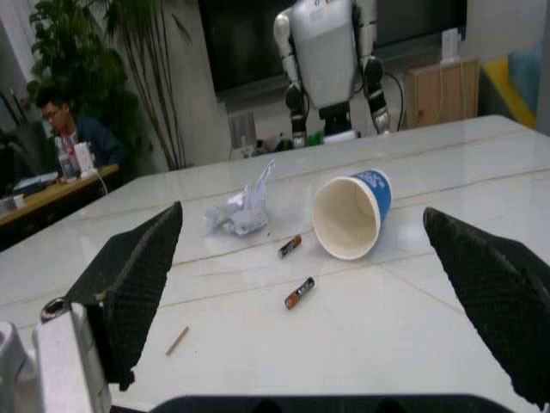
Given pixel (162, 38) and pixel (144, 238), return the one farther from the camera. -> Pixel (162, 38).
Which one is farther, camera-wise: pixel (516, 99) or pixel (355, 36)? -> Pixel (516, 99).
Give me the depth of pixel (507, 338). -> 80 mm.
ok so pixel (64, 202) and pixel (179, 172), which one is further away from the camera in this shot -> Pixel (64, 202).
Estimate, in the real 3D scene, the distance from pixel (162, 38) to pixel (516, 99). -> 2692 mm.
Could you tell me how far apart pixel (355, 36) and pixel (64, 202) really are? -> 1710 mm.
